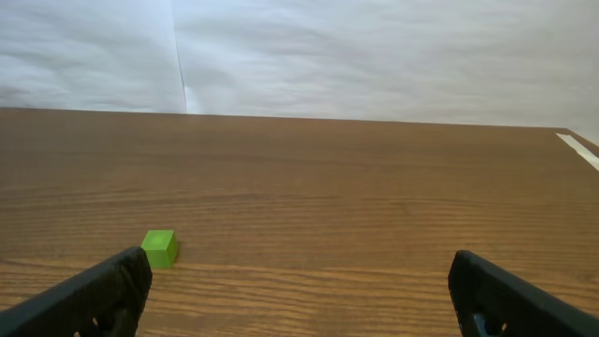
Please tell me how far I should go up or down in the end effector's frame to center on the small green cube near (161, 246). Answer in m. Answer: It's 0.132 metres down.
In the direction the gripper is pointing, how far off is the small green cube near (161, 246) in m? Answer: 0.152 metres from the fingertips.
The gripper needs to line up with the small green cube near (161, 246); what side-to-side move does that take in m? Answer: Looks like 0.136 metres left.
